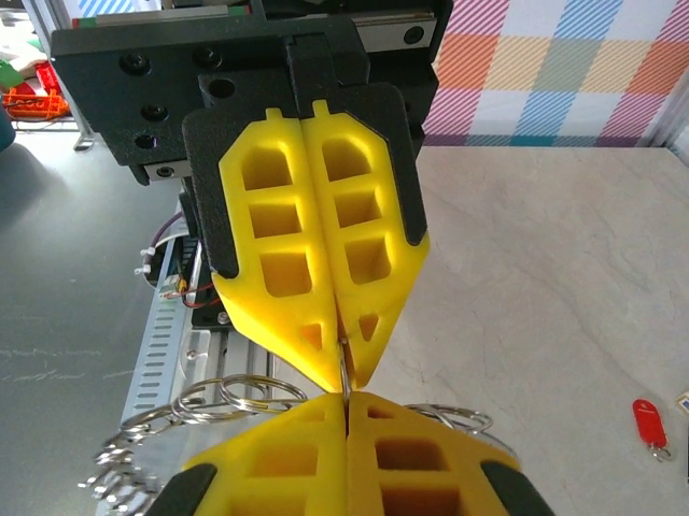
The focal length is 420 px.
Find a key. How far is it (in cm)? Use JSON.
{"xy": [646, 421], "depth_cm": 40.7}
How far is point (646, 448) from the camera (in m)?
0.393
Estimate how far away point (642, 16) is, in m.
0.649
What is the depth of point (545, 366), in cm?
44.6
